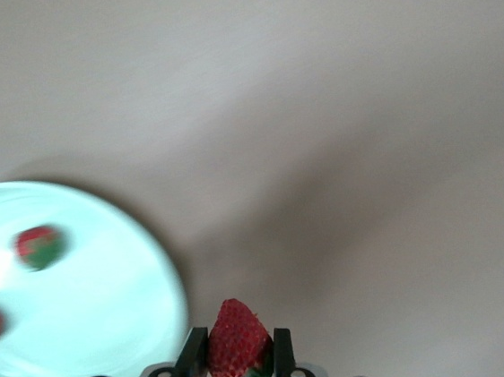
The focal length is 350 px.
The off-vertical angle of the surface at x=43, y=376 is 70°.
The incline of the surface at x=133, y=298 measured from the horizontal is 5°.
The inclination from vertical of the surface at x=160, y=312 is 64°.
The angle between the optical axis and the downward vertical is 13°.
